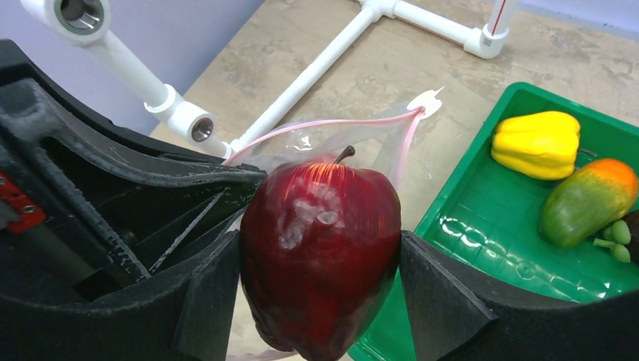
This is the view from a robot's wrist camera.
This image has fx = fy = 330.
[request] If a tool sits on the left side of the yellow pepper seen at (536, 141) in the camera's view and pushes it sideways, will the yellow pepper seen at (536, 141) move away from the gripper?
[reply] Yes
[request] To nudge the yellow pepper seen at (536, 141) with the gripper, which way should the gripper head, left or right, from the camera's view?
[reply] Right
[request] Which way, left or right, should the robot turn its wrist to bring the green tray seen at (478, 225) to the middle of the picture?
[reply] Right
